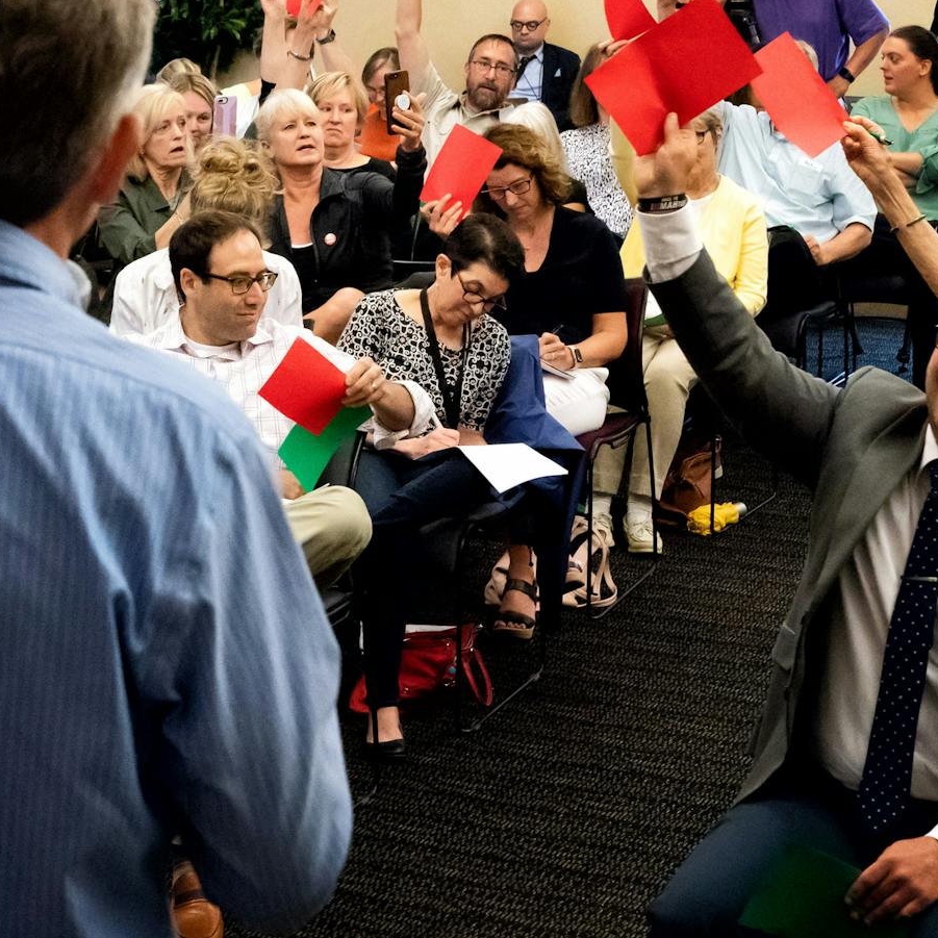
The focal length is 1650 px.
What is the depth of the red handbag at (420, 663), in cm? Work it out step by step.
Opposite edges: (349, 697), (493, 691)
Real size ≈ 33.5 cm
Size in pixels = √((493 - 349)² + (697 - 691)²) = 144 px
Distance = focal length · real size / size in pixels = 1650 · 33.5 / 144 = 383.9 cm
